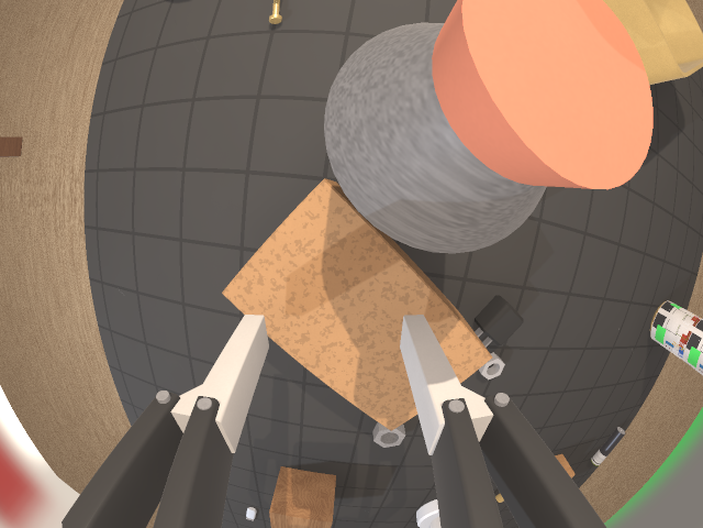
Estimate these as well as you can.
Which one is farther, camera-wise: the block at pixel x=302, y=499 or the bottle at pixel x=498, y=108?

The block is the farther one.

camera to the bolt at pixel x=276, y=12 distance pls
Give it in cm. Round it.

It's 14 cm away.

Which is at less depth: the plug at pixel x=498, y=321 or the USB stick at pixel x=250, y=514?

Should be the plug.

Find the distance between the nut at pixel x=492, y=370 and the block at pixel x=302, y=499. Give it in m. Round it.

Somewhere around 0.23 m.

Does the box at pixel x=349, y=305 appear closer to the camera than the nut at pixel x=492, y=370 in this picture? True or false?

true

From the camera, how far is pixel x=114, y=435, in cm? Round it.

That's 117 cm.

